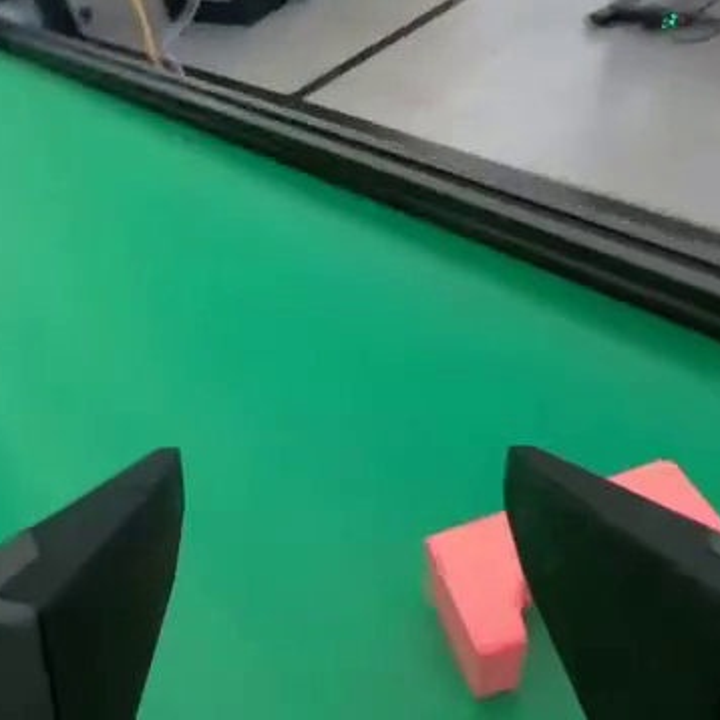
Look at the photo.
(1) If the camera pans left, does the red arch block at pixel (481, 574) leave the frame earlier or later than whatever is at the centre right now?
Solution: earlier
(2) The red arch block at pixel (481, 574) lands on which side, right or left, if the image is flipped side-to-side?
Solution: left
